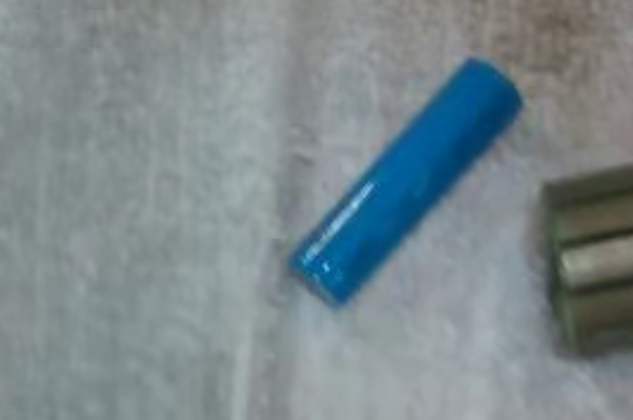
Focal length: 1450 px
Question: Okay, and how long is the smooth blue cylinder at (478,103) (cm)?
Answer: Around 6.6cm

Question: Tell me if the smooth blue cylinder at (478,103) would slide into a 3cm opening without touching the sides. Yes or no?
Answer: Yes

